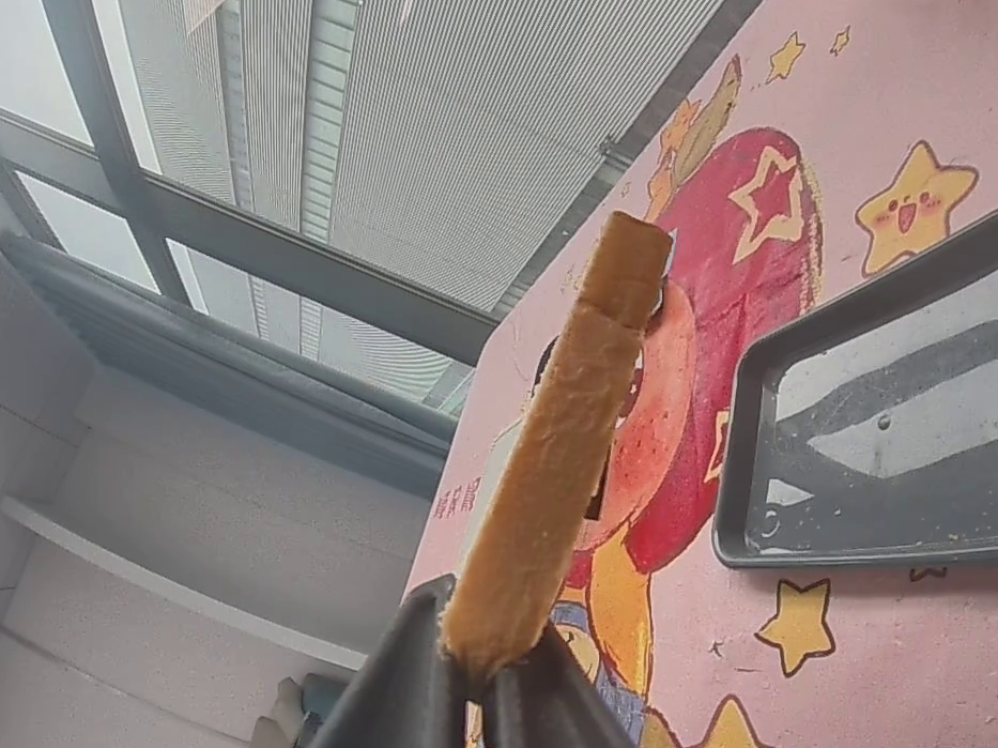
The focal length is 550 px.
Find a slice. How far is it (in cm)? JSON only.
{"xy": [518, 560], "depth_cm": 6.5}
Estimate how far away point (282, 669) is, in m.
3.249
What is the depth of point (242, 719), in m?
3.023
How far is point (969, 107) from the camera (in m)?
0.172
